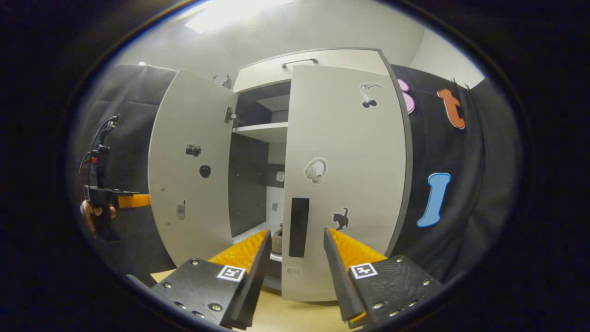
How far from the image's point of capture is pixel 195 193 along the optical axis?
321mm

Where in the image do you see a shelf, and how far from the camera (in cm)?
(262,131), 46.3 cm

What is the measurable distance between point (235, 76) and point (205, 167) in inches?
16.32

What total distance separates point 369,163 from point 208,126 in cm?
41.1

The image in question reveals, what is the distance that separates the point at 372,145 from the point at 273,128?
0.926 ft

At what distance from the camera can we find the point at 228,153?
0.439 meters

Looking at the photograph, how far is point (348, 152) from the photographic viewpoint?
0.806 feet

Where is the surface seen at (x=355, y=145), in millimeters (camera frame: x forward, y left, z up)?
(245, -105, 48)

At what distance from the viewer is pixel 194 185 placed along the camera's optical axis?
1.055ft

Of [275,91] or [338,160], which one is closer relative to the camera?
[338,160]

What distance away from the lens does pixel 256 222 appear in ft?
2.021

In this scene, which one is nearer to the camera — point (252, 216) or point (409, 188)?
point (409, 188)

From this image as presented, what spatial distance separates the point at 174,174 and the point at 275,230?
1.589ft

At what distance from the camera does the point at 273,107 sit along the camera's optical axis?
2.047 ft

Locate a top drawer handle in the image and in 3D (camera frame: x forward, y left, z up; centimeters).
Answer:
(300, 61), at (35.2, -1.3, 38.5)

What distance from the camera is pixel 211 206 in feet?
1.233

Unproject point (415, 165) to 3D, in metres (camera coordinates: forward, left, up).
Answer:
(0.473, -0.495, 0.018)

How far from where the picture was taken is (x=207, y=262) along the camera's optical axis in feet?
0.216
